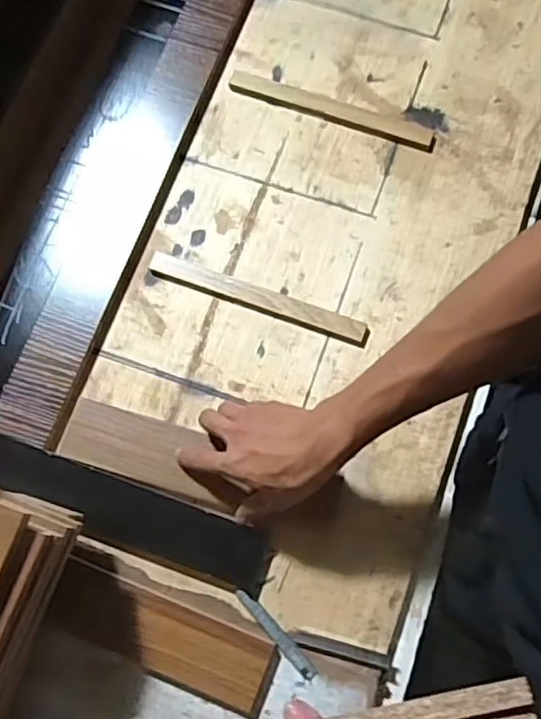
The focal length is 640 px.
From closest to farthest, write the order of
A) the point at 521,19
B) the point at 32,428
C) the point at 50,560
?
the point at 50,560 → the point at 32,428 → the point at 521,19

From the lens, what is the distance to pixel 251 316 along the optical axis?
673 millimetres

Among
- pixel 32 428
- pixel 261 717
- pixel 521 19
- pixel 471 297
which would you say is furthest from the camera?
pixel 521 19

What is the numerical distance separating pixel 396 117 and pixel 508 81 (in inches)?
5.67

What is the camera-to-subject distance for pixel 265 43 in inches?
30.18

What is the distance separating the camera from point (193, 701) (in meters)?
0.576

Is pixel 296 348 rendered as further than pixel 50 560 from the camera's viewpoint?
Yes

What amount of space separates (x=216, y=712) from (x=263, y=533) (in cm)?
16.3

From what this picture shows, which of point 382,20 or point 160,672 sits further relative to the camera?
point 382,20

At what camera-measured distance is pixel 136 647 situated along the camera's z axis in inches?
22.28

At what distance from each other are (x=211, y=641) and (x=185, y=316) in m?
0.320

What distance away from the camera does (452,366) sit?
0.448m

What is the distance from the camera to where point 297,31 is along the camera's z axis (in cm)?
75.8

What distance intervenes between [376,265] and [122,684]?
480 millimetres

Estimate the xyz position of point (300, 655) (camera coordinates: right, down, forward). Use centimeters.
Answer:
(2.7, 27.2, 57.9)

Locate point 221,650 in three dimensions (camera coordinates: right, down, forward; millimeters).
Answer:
(-44, 262, 569)

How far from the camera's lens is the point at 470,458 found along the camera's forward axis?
574mm

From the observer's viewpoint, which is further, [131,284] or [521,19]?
[521,19]

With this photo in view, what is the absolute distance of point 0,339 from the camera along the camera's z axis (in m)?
0.656

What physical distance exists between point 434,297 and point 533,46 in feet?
1.117

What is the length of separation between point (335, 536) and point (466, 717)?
0.757ft

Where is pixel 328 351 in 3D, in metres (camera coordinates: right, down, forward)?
(0.060, -0.008, 0.661)

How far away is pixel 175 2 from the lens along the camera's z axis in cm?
77.1
